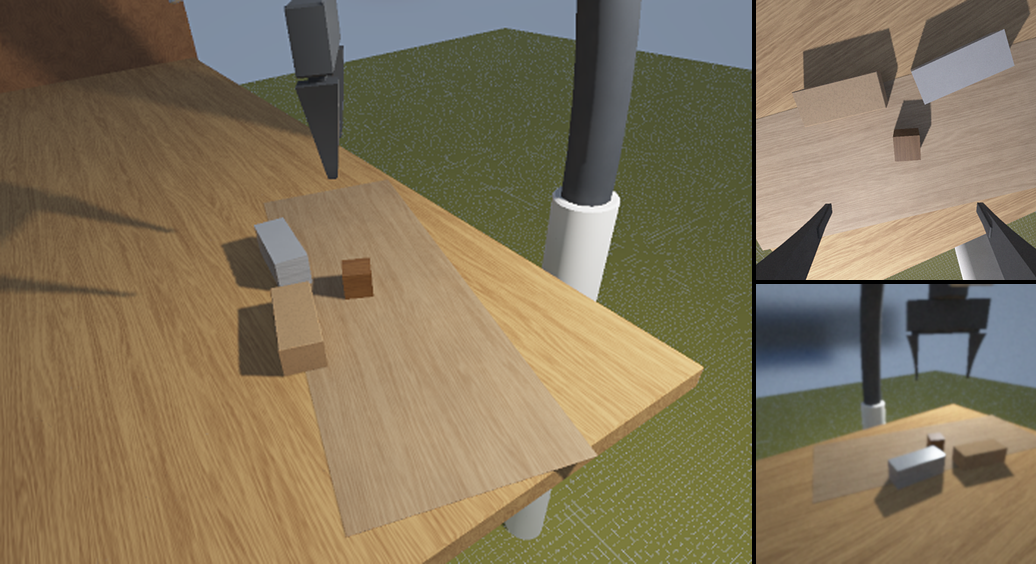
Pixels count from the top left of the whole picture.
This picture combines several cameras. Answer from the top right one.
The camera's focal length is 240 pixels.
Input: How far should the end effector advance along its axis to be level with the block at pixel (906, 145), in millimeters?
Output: 137 mm
